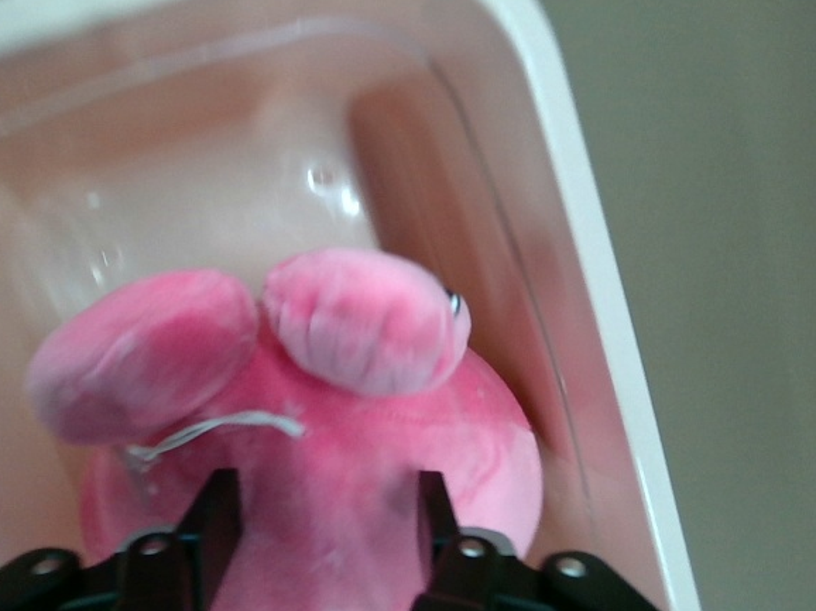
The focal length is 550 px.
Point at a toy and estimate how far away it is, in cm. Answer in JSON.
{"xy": [338, 385], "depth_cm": 17.3}
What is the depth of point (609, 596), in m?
0.098
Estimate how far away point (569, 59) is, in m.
0.296
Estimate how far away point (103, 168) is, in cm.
25.1
